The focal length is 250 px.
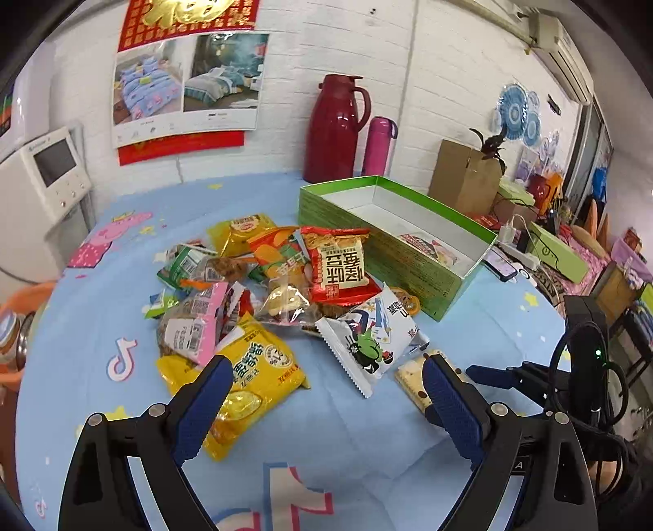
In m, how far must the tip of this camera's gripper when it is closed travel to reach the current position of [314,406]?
0.095

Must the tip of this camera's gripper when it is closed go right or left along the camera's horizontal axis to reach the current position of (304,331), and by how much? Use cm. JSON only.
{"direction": "left", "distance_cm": 2.2}

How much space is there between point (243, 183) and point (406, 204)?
1.324ft

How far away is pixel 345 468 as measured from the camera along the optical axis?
15.8 centimetres

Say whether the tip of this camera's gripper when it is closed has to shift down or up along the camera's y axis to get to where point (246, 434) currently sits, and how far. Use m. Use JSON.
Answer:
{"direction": "down", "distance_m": 0.084}

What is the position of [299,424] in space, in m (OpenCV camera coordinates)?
(-0.023, 0.112, 0.184)

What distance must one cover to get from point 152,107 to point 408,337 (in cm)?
72.4

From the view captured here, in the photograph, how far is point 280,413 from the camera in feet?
0.620

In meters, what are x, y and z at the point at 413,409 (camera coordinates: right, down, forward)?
(0.078, 0.111, 0.201)

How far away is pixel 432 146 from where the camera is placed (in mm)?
766

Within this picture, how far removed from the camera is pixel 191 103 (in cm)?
42.7

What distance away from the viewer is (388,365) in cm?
21.3

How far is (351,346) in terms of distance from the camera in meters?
0.215

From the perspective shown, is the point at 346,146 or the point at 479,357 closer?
the point at 479,357

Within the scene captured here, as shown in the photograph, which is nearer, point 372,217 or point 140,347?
point 140,347

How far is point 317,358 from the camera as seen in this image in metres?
0.235

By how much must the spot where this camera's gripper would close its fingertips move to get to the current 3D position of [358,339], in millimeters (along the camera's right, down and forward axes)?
(28, 10, 85)

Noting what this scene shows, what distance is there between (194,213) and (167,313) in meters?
0.328

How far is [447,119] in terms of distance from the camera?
0.702m

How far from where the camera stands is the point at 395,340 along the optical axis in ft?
0.730

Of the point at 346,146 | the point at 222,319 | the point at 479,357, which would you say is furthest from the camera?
the point at 346,146

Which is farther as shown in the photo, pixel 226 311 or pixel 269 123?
pixel 269 123

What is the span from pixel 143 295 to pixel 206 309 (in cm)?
15.3

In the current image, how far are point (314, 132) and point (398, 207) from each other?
0.288 meters

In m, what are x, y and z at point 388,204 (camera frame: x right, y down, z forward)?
(0.131, -0.179, 0.508)

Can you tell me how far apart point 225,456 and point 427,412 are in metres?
0.169

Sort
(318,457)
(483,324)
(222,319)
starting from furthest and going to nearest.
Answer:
(483,324)
(222,319)
(318,457)
